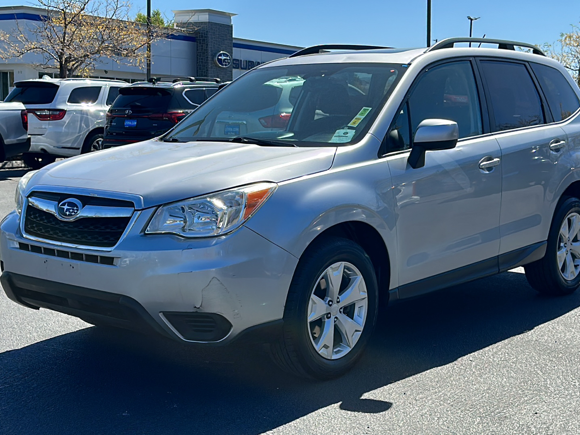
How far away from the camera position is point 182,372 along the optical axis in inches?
184

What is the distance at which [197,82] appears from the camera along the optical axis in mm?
16110

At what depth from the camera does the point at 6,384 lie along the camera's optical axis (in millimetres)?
4470

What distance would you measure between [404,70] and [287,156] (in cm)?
117

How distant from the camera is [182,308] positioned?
3942mm

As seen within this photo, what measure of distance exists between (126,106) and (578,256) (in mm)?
10319

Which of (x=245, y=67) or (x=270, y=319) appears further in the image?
(x=245, y=67)

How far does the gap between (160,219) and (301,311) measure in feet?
2.76

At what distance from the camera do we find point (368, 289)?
15.2ft

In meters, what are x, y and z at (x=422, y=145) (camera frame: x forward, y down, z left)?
(4.85, -0.42, -0.77)

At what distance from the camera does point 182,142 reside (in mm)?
5397

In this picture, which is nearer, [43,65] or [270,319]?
[270,319]

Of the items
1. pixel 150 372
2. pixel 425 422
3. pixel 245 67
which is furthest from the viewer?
pixel 245 67

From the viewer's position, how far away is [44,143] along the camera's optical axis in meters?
17.1

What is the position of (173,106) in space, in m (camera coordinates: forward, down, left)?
(15.10, -2.00, 2.11)

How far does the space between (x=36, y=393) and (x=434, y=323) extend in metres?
2.75

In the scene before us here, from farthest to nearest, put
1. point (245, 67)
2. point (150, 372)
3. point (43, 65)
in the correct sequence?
point (245, 67)
point (43, 65)
point (150, 372)

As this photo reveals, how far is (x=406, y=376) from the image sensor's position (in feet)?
15.2

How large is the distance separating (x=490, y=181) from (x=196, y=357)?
223 centimetres

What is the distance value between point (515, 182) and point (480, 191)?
48cm

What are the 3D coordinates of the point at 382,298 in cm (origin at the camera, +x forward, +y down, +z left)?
(489, 48, -54)

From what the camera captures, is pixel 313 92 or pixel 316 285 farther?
pixel 313 92

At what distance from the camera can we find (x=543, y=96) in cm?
643
